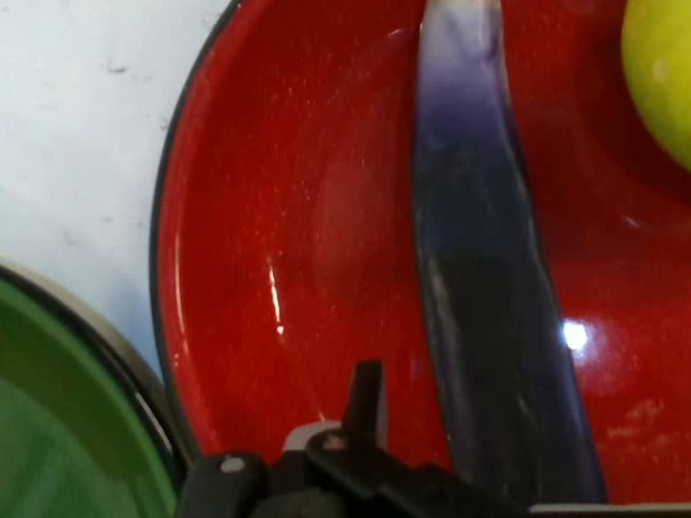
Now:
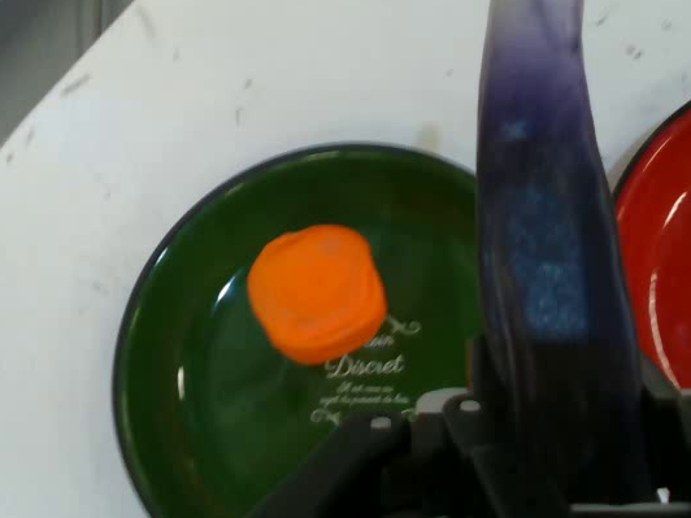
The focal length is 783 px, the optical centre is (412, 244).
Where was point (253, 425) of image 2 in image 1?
out of view
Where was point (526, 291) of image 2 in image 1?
moved
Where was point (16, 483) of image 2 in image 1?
out of view
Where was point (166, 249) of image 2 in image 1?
out of view
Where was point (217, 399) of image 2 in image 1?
out of view
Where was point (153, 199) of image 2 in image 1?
out of view
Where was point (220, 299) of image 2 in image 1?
out of view
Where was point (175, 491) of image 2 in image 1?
out of view
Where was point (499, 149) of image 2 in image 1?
moved
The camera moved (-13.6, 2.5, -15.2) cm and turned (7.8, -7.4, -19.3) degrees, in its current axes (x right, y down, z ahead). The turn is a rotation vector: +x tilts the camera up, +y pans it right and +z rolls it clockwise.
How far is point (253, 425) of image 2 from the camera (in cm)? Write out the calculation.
In image 1: out of view, so can't triangulate
Depth ≈ 39.3 cm
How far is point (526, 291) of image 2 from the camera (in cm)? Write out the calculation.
In image 1: it moved, so can't triangulate
Depth ≈ 15.6 cm
